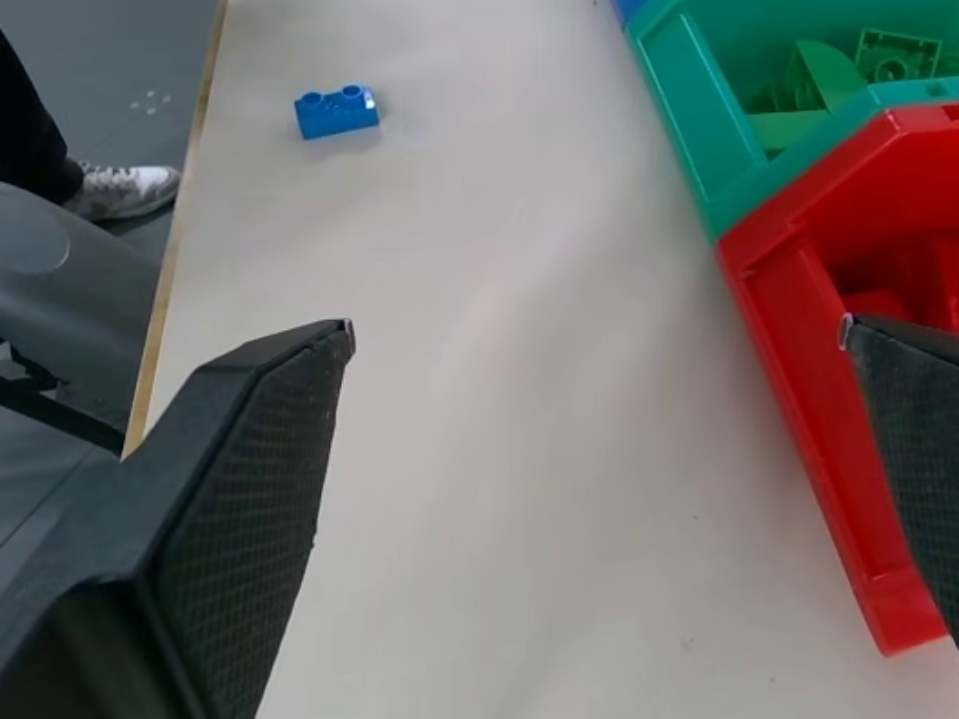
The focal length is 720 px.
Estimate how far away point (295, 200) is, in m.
0.284
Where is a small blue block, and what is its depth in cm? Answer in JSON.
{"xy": [349, 109], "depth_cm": 29.6}
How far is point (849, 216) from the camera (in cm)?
20.1
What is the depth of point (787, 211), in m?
0.199
